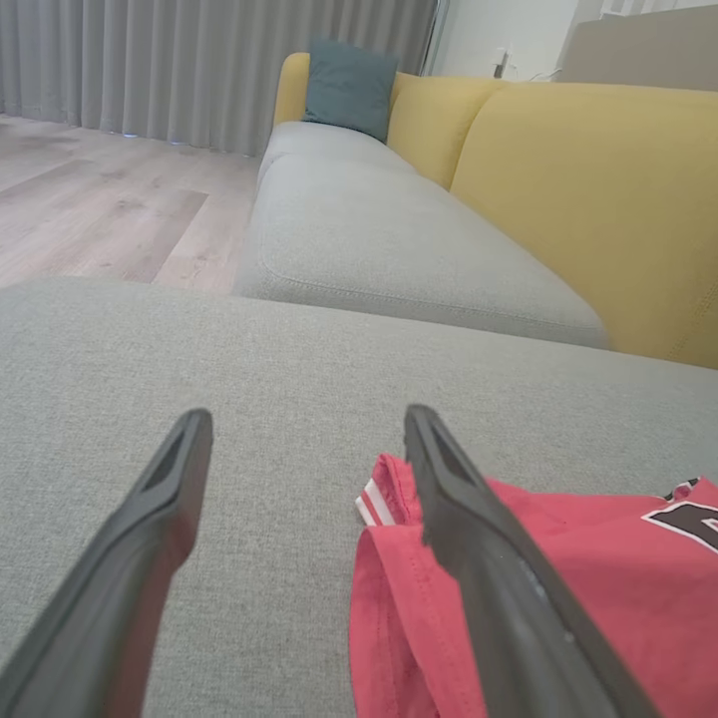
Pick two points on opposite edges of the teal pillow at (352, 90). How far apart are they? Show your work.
Physical span ≈ 44.0 cm
Opposite edges: (307, 84), (390, 96)
Apparent span = √((390 − 307)² + (96 − 84)²) = 84 px
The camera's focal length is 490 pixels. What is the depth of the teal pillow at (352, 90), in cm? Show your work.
Distance from the camera = focal length × physical span ÷ apparent span = 490 × 44.0 ÷ 84 = 256.7 cm
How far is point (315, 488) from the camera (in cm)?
26.6
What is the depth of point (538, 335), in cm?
69.9
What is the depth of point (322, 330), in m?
0.441
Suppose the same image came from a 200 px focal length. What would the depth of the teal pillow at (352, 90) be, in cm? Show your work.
Distance from the camera = focal length × physical span ÷ apparent span = 200 × 44.0 ÷ 84 = 104.8 cm
